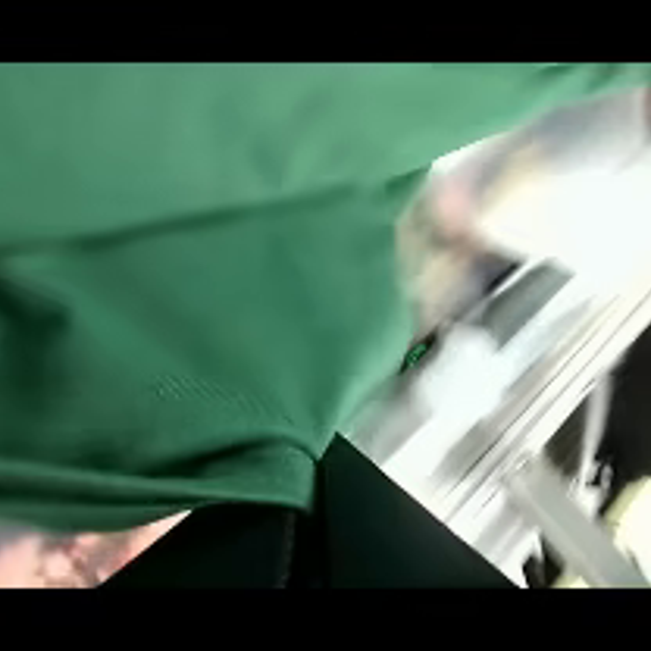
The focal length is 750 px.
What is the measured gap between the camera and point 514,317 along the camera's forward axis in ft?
1.535

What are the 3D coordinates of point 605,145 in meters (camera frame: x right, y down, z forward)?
(0.163, -0.105, 0.443)

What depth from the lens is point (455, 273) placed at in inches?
15.81

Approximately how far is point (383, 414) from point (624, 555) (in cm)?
19.0

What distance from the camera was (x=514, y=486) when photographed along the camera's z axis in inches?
19.73

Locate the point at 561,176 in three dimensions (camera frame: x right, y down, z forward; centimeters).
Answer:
(13.2, -8.3, 42.4)

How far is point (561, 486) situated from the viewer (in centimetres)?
49.9

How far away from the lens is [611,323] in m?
0.579

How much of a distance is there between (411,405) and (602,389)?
235mm

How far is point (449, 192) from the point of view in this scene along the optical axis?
0.351 m

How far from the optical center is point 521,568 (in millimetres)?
676

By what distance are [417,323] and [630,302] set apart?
0.899ft

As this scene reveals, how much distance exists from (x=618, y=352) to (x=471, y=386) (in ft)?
0.599

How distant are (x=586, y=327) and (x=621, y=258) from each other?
0.054 metres

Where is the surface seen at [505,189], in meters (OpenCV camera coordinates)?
(0.092, -0.070, 0.389)

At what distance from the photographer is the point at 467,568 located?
105mm

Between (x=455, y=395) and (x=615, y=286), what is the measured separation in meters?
0.189

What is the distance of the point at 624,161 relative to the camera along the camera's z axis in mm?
472
